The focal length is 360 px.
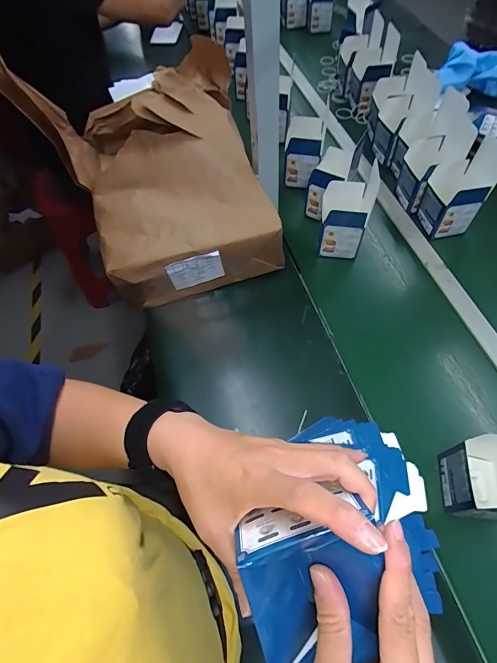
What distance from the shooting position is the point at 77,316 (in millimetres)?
1607

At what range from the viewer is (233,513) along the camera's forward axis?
0.723ft

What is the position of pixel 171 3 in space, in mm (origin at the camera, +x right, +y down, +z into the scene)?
(-200, -864, 941)

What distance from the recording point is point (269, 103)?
0.54 m

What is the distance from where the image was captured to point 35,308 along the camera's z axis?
1617 mm

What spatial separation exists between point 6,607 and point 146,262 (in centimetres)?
51.0

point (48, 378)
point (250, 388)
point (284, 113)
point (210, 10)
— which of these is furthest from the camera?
point (210, 10)

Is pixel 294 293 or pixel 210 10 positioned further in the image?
pixel 210 10

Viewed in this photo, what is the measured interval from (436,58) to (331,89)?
43.0cm

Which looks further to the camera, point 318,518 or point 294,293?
point 294,293

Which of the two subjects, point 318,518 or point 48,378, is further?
point 48,378

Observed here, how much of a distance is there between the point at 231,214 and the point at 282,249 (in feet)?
0.38

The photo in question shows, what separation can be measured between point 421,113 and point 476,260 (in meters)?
0.33

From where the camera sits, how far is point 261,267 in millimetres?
686

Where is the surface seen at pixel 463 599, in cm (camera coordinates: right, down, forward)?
(29.4, 36.5, 47.9)

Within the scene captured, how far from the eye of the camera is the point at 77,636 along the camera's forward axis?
0.17 metres

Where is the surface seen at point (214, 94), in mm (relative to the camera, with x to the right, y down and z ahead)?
(-77, -551, 830)

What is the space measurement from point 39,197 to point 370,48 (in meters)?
1.43

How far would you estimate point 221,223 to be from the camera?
0.64 metres

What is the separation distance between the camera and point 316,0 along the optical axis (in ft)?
3.40

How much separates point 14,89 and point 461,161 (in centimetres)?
84.8

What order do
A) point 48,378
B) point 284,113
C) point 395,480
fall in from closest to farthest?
1. point 48,378
2. point 395,480
3. point 284,113

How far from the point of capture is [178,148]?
0.68 metres
